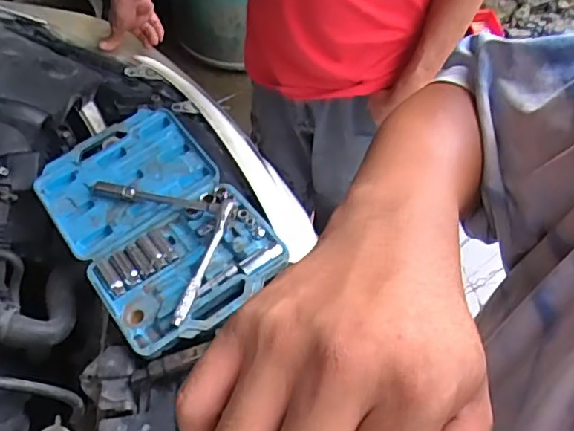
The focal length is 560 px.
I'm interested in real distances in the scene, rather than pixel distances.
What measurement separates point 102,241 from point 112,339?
143 millimetres

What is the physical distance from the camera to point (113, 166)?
0.899 meters

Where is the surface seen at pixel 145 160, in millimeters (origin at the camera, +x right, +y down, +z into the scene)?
(-223, -86, 903)

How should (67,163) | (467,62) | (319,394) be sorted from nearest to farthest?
1. (319,394)
2. (467,62)
3. (67,163)

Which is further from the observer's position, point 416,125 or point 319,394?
point 416,125

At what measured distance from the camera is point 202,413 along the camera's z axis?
19.4 centimetres

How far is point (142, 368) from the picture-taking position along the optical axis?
71.2cm

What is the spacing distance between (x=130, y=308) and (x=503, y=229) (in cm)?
54.8

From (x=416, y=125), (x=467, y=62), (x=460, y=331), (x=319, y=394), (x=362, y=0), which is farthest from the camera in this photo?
(x=362, y=0)

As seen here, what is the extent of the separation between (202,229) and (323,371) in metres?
0.660

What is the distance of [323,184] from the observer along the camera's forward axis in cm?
113.5

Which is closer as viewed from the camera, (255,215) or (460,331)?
(460,331)

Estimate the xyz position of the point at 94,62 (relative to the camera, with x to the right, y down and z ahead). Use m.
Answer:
(-0.340, -0.272, 1.012)

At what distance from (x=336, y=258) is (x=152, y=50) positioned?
37.23 inches

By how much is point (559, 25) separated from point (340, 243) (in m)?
2.490

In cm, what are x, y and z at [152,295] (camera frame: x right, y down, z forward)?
(-18.1, 10.8, 76.8)

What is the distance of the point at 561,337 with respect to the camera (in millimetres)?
262

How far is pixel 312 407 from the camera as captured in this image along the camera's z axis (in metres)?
0.170

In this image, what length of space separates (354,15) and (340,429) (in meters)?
0.749

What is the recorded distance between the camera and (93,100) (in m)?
1.023

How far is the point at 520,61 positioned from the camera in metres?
0.331

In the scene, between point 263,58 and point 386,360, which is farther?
point 263,58

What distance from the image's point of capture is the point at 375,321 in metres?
0.182
